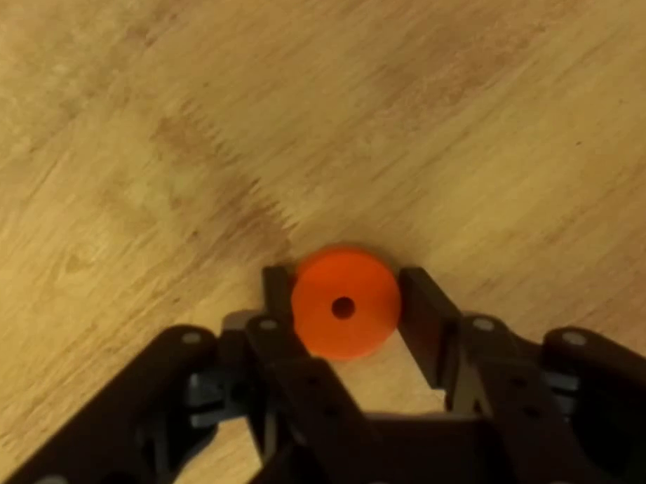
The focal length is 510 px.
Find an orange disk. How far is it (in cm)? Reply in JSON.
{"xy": [353, 332], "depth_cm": 16.5}
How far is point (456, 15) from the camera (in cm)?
15.3
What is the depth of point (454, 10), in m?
0.15
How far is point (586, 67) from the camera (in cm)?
15.5
